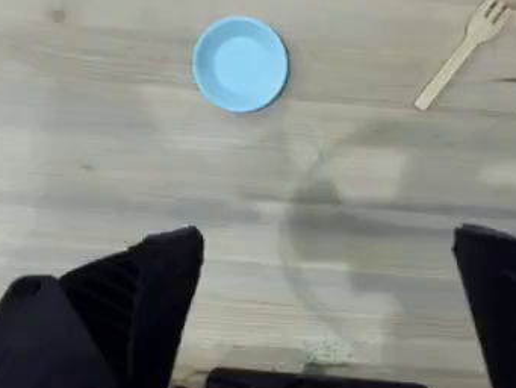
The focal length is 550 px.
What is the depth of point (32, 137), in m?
0.478
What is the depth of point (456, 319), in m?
0.493
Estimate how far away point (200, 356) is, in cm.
49.7
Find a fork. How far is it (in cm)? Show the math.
Location: (488, 20)
Edges: (417, 108), (502, 1)
Size in the image = √((502 − 417)² + (108 − 1)²) = 137 px
True size ≈ 11.3 cm
Distance = focal length × true size / size in the image = 550 × 11.3 / 137 = 45.4 cm
